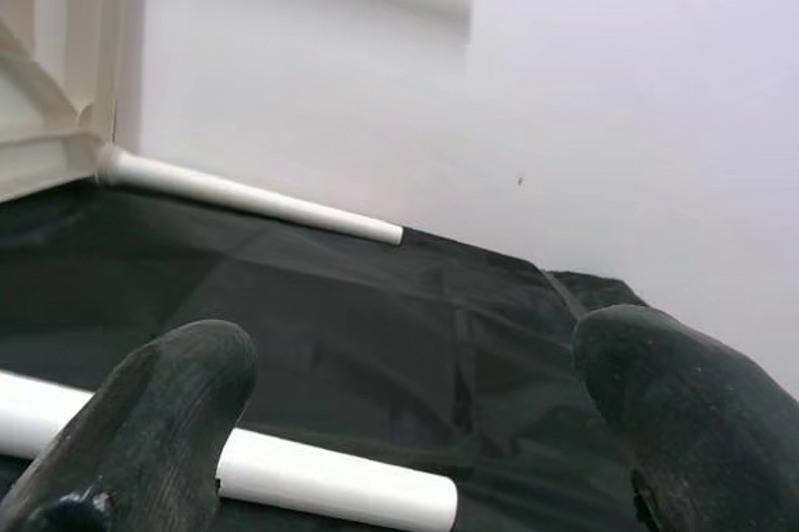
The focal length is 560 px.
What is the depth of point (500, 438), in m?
0.375
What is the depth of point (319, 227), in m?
0.735
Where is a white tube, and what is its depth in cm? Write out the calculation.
Position in the image: (126, 169)
Opposite edges: (101, 162), (396, 245)
Size in pixels = √((396 − 101)² + (245 − 162)²) = 306 px
Actual size ≈ 36.8 cm
Distance = focal length × actual size / size in pixels = 560 × 36.8 / 306 = 67.3 cm
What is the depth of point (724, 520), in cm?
6.5
